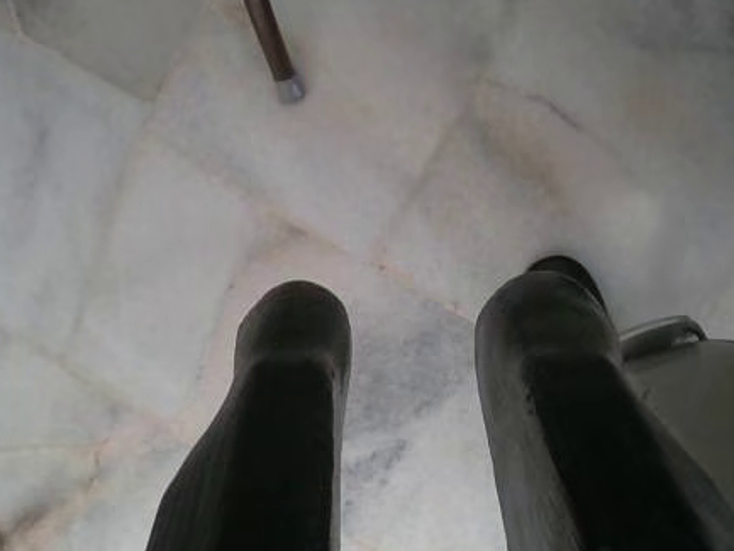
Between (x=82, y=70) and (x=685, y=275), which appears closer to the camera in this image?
(x=685, y=275)

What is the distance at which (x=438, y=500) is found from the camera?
0.633 m

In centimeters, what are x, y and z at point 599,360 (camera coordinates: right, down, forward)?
(2.5, 0.9, 7.6)

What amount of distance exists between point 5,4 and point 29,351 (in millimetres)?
336

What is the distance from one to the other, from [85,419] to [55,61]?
0.345 meters

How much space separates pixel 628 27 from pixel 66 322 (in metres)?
0.572

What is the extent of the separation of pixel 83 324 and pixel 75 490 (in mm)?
169

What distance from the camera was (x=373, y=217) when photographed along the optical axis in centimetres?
61.9

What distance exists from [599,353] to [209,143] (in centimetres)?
60.3

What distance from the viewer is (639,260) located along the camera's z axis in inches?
23.07

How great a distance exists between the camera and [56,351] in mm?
687

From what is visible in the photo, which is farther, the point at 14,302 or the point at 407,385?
the point at 14,302

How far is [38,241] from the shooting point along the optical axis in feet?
2.236

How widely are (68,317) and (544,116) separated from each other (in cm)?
48.0

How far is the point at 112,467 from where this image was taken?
0.685 meters

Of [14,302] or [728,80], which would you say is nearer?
[728,80]

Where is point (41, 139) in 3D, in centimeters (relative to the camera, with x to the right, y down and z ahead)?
(-31.2, -13.0, 67.4)

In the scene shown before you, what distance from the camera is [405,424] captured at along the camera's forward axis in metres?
0.631

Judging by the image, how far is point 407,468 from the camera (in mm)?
635

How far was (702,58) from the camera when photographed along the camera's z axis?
570mm

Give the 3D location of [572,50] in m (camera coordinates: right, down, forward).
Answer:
(0.169, -0.186, 0.586)
